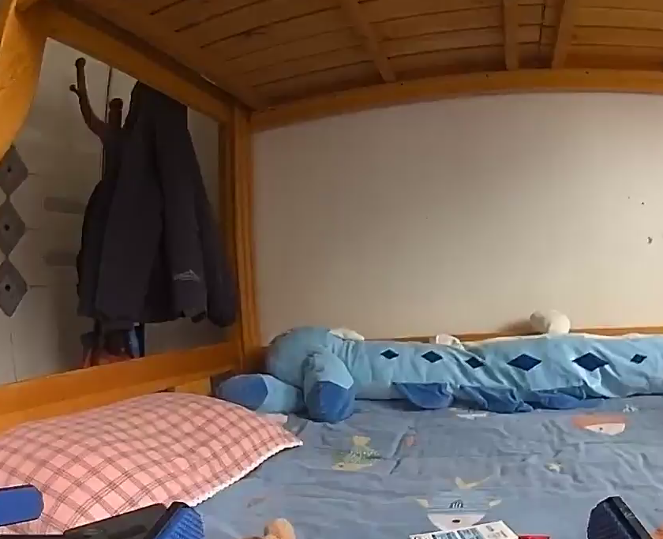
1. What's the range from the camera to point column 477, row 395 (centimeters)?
118.3 centimeters.
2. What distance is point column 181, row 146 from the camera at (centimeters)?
137.5 centimeters.
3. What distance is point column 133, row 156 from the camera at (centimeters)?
131.6 centimeters.
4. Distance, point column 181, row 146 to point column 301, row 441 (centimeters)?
91.5 centimeters.
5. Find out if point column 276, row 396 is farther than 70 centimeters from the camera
Yep.
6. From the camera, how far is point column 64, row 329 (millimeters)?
1608 millimeters.
